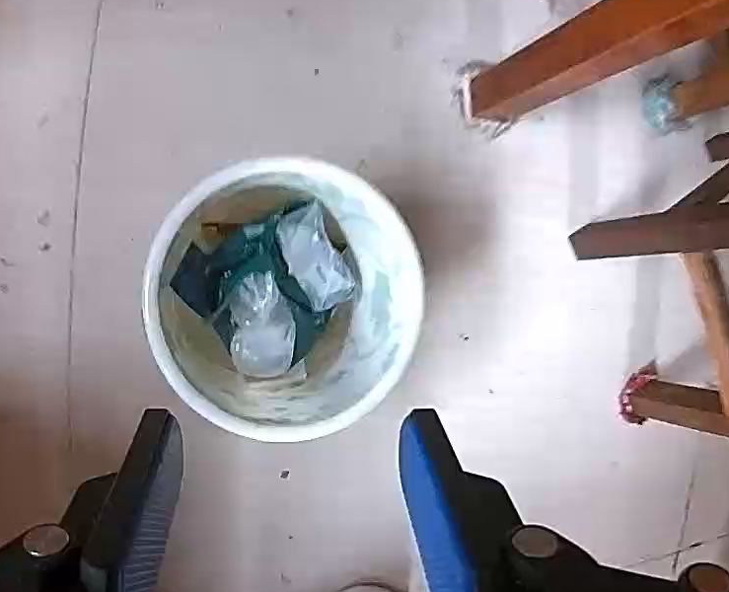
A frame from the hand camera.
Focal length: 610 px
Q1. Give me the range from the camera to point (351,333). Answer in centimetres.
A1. 45.4 centimetres

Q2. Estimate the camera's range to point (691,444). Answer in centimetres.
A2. 73.1 centimetres

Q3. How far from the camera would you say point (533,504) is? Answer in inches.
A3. 25.4 inches

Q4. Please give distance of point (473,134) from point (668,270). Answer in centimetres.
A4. 31.6 centimetres

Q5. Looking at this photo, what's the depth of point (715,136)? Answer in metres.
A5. 0.724 metres

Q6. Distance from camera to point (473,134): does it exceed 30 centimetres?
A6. yep

